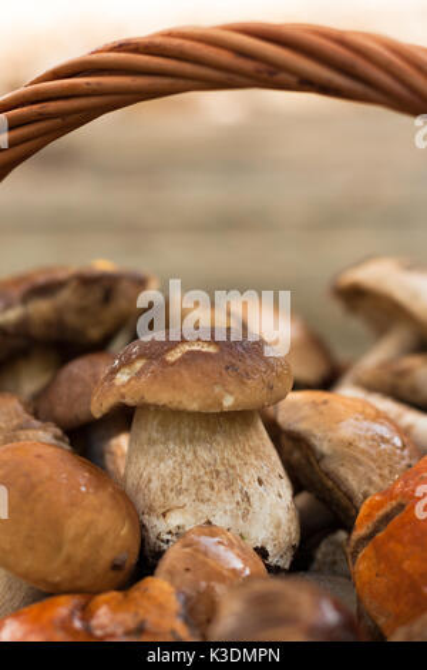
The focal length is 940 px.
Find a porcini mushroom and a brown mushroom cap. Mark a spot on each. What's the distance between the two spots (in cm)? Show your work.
Porcini mushroom: pixel (204, 441), depth ≈ 36.9 cm
Brown mushroom cap: pixel (194, 375), depth ≈ 34.3 cm
Offset in the image plane ≈ 2.7 cm
Depth offset = 36.9 − 34.3 = 2.6 cm
Total distance = √(offset in the image plane² + depth offset²) = √(2.7² + 2.6²) = 3.7 cm
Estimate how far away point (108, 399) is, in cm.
35.7
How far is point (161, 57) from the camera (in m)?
0.35
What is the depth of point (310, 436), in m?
0.39
